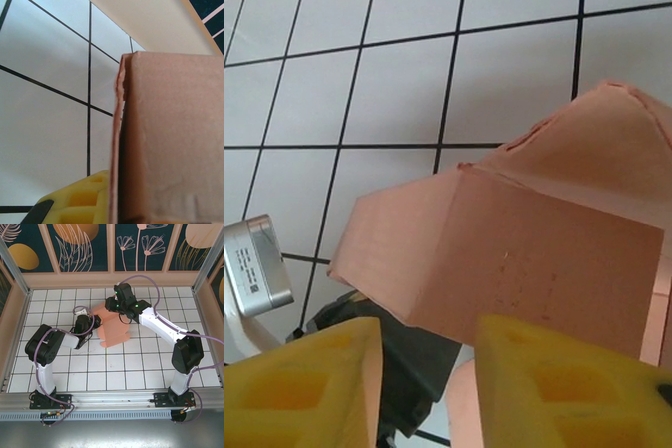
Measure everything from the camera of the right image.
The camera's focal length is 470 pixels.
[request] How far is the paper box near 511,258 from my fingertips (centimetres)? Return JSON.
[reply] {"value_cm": 3.2}
